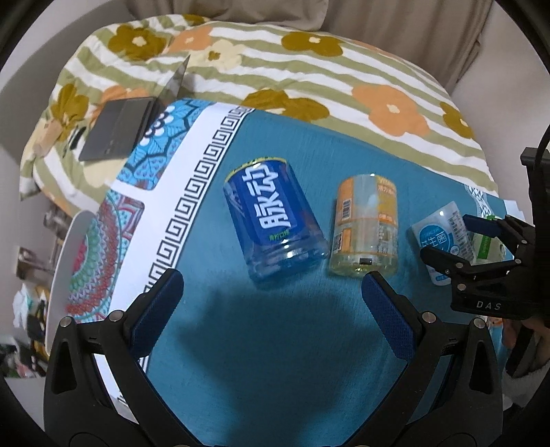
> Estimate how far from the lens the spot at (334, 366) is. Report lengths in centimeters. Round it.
15cm.
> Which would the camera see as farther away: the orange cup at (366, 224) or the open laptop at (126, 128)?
The open laptop.
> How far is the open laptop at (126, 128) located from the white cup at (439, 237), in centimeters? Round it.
70cm.
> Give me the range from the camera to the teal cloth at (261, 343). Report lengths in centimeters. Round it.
15cm.
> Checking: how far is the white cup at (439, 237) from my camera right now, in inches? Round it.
6in.
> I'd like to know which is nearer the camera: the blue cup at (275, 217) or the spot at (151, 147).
The blue cup at (275, 217).
